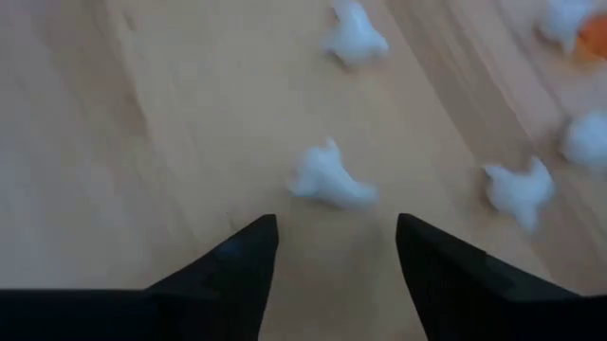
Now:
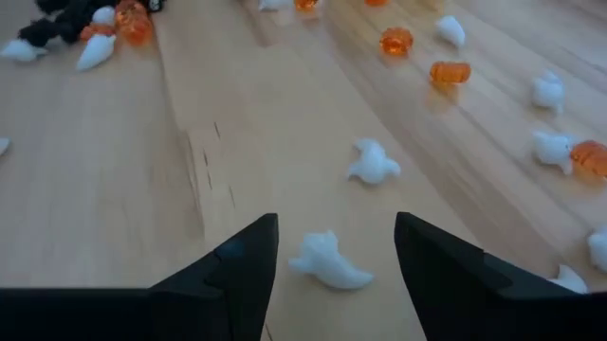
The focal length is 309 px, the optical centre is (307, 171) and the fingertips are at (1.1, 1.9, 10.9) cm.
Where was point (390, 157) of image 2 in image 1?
[374, 28]
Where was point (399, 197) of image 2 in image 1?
[383, 82]
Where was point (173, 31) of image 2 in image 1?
out of view
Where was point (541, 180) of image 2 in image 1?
[535, 59]
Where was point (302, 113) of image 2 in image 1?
out of view
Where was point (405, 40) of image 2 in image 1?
out of view
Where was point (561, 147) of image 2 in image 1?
[570, 20]
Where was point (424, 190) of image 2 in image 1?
[411, 73]
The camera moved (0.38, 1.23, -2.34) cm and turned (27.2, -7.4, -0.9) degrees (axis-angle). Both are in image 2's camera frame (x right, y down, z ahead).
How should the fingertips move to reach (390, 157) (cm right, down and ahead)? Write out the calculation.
Match in image 1: (374, 28)
Lens distortion: small
Corrected for the turn = (374, 28) rotated by (-27.2, 7.4, 0.9) degrees = (410, 183)
Disparity in y = 183 - 157 = 26 px
Pixels from centre = 183 - 171 = 12 px
Depth = (focal length · move down - pixels from centre · move ahead) / disparity = (309 · 1.23 - 12 · (-2.34)) / 26 = (380.07 - (-28.08)) / 26 = 408.15 / 26 = 15.7 cm
Right of the camera = (x - centre x) · depth / focal length = (390 - 307) · 15.7 / 309 = 4.2 cm
Down from the camera = (y - centre y) · depth / focal length = (157 - 171) · 15.7 / 309 = -0.7 cm
From the fingertips = (right, down, depth) - fingertips = (4.2, -0.7, 15.7) - (1.1, 1.9, 10.9) = (3.1, -2.6, 4.8) cm
Between the fingers? no
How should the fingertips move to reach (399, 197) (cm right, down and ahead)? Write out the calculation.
Match in image 1: (383, 82)
Lens distortion: small
Corrected for the turn = (383, 82) rotated by (-27.2, 7.4, 0.9) degrees = (426, 233)
Disparity in y = 233 - 197 = 36 px
Pixels from centre = 233 - 171 = 62 px
Depth = (focal length · move down - pixels from centre · move ahead) / disparity = (309 · 1.23 - 62 · (-2.34)) / 36 = (380.07 - (-145.08)) / 36 = 525.15 / 36 = 14.6 cm
Right of the camera = (x - centre x) · depth / focal length = (399 - 307) · 14.6 / 309 = 4.3 cm
Down from the camera = (y - centre y) · depth / focal length = (197 - 171) · 14.6 / 309 = 1.2 cm
From the fingertips = (right, down, depth) - fingertips = (4.3, 1.2, 14.6) - (1.1, 1.9, 10.9) = (3.2, -0.7, 3.7) cm
Between the fingers? no
